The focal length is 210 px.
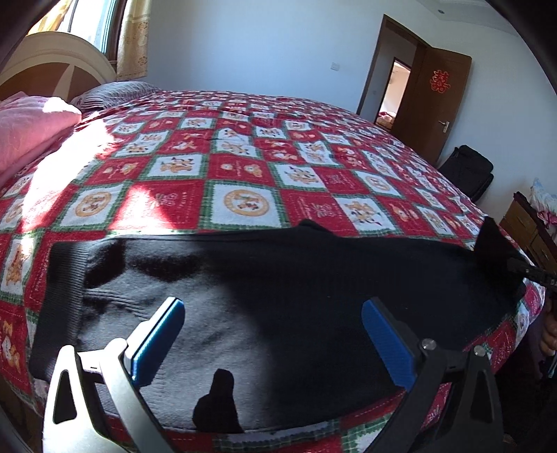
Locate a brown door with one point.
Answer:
[435, 105]

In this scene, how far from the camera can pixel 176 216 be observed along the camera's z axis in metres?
0.20

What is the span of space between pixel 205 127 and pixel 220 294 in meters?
0.43

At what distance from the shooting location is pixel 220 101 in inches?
28.86

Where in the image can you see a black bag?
[467, 174]

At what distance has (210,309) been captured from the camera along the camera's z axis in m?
0.14

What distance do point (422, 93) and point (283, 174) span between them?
3020 millimetres

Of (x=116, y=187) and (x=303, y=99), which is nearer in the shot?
(x=116, y=187)

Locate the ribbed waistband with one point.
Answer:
(59,296)

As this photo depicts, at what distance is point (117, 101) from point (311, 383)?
4.070 feet

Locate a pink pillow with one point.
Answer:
[31,132]

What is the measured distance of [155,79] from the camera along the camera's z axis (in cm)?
148.9

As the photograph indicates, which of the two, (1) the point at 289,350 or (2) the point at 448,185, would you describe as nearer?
(1) the point at 289,350

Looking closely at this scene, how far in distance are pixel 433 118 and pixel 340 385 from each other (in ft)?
9.74

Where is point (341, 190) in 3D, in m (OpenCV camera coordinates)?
(0.113, -0.077, 0.327)

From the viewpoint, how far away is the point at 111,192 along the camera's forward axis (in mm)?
206

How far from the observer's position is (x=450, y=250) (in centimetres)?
23.8

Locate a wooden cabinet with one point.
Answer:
(529,230)

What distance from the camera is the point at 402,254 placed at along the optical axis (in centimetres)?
21.0

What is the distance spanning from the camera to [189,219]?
7.84 inches

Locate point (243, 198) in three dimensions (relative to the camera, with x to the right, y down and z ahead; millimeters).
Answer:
(-33, -45, 242)

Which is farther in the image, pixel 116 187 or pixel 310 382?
pixel 116 187
